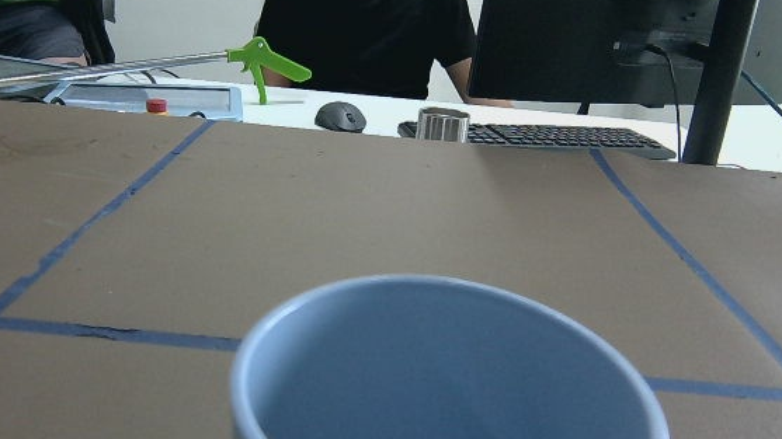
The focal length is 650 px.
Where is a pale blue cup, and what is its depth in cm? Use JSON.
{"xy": [413, 407], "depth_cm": 16.0}
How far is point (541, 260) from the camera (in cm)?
42.8
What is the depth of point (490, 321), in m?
0.151
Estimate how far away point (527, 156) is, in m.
0.653
